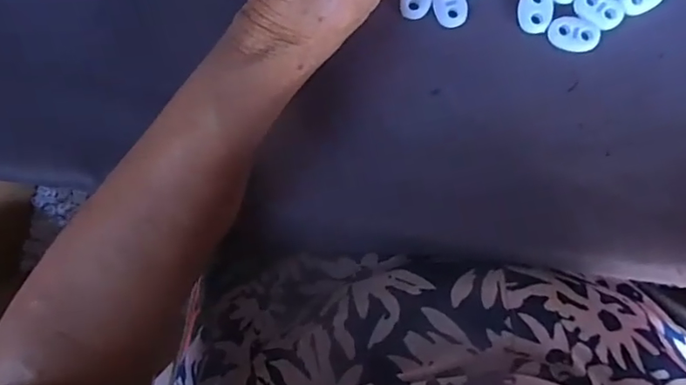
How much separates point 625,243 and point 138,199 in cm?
22.8

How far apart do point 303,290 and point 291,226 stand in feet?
0.129

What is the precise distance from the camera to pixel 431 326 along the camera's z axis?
0.849ft

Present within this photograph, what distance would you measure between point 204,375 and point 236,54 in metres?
0.207

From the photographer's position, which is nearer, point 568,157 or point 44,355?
point 44,355

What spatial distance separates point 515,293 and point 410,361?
6.1cm

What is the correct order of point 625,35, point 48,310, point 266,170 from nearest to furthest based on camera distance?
point 48,310 → point 625,35 → point 266,170

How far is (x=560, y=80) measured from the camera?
0.262 metres

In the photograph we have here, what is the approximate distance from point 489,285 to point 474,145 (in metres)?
0.070

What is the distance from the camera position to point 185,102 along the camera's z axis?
220mm

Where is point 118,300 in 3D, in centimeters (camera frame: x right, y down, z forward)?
(-10.2, 4.9, 22.6)

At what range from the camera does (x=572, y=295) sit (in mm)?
274

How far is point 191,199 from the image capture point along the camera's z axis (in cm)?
21.9

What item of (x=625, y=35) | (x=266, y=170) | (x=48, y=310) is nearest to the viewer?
(x=48, y=310)

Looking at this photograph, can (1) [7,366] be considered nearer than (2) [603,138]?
Yes

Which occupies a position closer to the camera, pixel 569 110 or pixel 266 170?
pixel 569 110

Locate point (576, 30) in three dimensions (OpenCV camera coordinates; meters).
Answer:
(0.110, -0.078, 0.259)

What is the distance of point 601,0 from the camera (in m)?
0.258

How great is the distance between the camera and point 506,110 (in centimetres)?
26.6

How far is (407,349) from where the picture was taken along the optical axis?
0.844 feet

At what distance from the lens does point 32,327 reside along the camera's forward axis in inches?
9.03

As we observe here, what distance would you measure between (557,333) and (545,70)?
0.123m

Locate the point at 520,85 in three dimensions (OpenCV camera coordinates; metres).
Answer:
(0.085, -0.053, 0.263)
